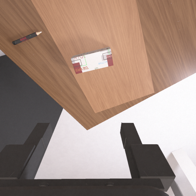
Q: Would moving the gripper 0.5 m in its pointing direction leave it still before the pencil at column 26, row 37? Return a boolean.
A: false
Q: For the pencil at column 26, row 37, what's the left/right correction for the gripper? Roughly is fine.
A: 18 cm left
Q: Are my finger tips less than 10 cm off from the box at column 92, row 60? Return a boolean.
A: false
